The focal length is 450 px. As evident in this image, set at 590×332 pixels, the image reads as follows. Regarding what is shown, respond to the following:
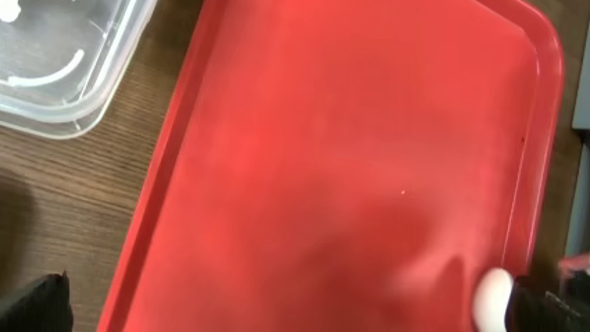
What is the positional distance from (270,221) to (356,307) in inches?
3.44

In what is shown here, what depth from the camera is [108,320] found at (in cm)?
24.2

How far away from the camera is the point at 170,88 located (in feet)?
0.86

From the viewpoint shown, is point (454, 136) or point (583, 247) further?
point (583, 247)

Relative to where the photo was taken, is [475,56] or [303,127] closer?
[303,127]

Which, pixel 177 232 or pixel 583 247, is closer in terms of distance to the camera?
pixel 177 232

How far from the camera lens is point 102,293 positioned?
248 millimetres

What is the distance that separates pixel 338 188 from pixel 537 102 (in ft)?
0.67

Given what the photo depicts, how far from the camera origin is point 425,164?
0.34 m

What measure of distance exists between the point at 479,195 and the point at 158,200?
0.24 metres

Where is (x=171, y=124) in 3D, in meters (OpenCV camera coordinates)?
(-0.069, -0.024, 0.252)

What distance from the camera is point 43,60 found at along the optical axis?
229 millimetres

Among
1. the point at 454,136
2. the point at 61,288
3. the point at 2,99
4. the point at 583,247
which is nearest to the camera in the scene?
the point at 61,288

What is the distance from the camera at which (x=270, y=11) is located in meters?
0.28

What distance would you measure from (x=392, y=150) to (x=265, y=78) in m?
0.11

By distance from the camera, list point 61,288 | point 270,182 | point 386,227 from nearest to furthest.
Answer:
point 61,288 < point 270,182 < point 386,227

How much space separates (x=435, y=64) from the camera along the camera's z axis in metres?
0.34

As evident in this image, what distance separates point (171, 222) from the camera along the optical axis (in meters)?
0.26

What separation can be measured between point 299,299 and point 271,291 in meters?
0.02

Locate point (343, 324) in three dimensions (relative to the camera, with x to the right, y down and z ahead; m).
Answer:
(0.032, 0.105, 0.307)

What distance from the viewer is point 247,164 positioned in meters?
0.28

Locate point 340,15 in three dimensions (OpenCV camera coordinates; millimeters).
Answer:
(32, -103, 305)

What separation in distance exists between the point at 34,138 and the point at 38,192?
0.093ft
